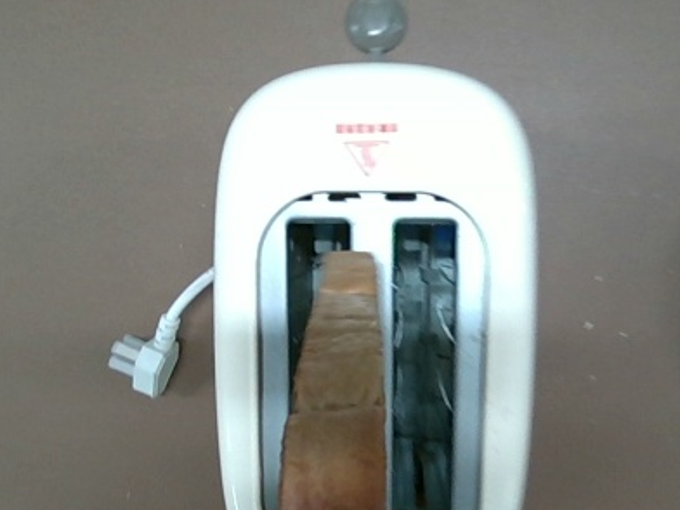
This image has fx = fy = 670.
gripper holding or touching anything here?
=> No gripper fingers are visible, so I can't see it holding or touching anything.
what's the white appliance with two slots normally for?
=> Toasting bread.
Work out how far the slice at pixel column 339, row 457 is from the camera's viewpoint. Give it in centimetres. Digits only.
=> 12.7
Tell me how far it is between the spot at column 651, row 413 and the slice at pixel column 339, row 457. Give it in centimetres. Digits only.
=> 35.0
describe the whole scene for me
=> A white toaster sits on a brown surface, with browned bread sticking out of its left slot and the right slot empty. Its white cord and plug lie loose to the left, not plugged in. A small, shiny, rounded grey object is partly visible at the top edge, and there are a few pale specks on the surface to the right.
